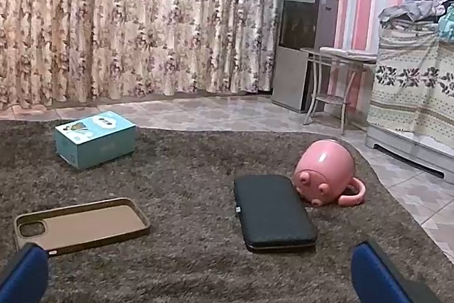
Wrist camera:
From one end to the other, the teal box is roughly 128 millimetres.
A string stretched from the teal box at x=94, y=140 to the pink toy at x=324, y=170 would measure 326 millimetres.
